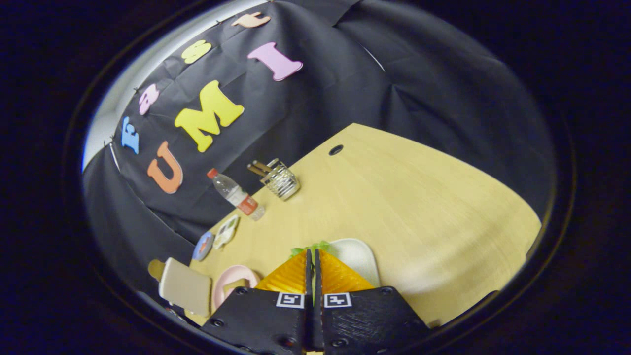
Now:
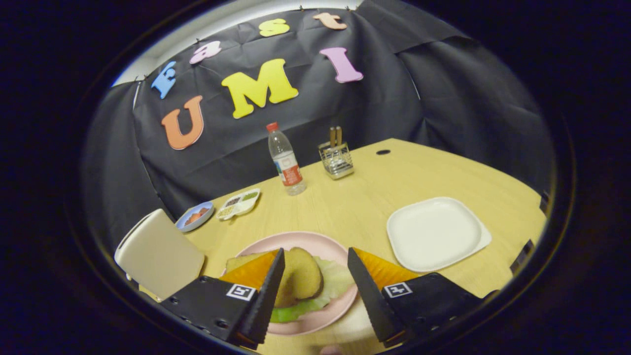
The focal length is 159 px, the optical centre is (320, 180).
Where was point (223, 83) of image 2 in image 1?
[176, 124]
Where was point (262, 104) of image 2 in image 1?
[217, 131]
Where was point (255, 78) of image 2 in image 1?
[199, 109]
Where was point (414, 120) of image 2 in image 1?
[381, 90]
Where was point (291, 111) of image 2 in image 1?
[245, 127]
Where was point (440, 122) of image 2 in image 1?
[412, 86]
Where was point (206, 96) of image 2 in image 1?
[170, 140]
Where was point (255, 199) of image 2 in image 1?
[233, 226]
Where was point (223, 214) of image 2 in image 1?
[216, 243]
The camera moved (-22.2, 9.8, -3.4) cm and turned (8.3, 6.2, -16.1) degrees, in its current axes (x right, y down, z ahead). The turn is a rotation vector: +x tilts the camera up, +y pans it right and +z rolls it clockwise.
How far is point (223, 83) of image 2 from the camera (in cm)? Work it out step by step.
In image 1: (176, 124)
Lens distortion: too large to triangulate
Depth by eye ≈ 57.7 cm
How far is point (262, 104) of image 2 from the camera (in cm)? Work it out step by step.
In image 1: (217, 131)
Lens distortion: too large to triangulate
Depth by eye ≈ 69.0 cm
